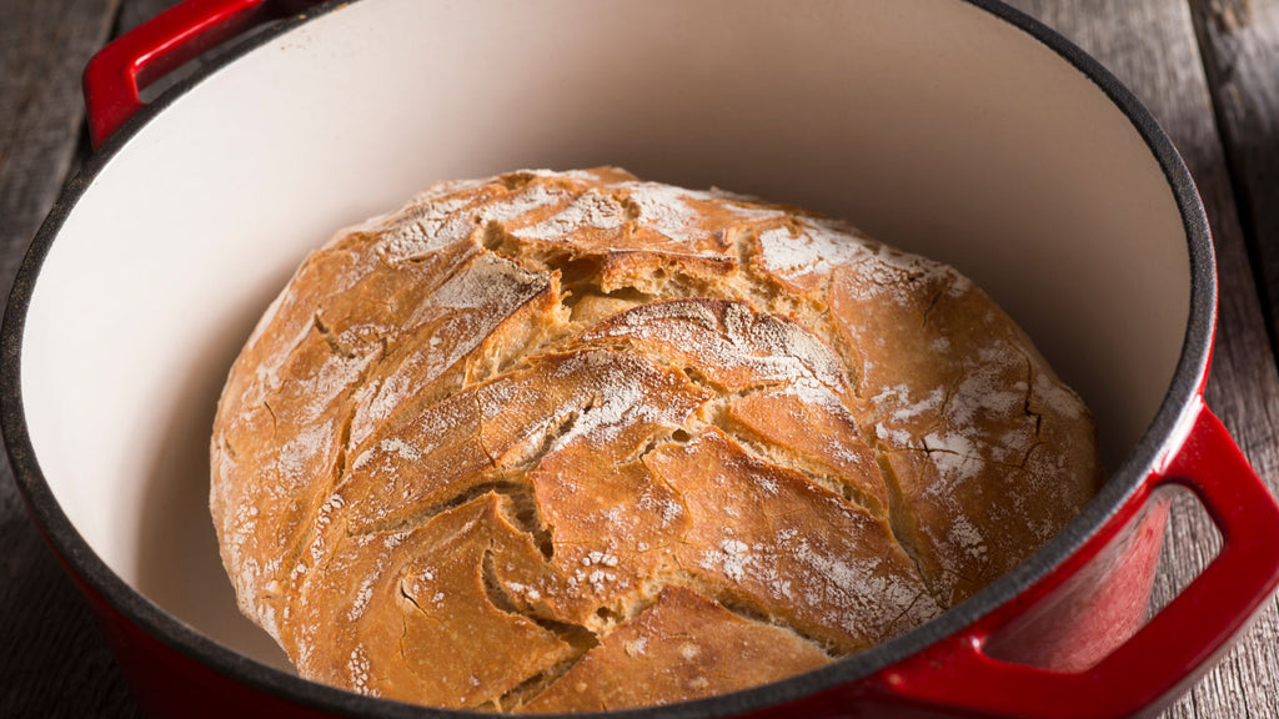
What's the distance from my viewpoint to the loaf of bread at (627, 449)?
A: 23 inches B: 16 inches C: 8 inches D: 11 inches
B
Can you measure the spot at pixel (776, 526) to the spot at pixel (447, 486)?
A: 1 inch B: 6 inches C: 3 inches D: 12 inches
C
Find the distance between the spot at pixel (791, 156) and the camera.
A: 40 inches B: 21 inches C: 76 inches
B
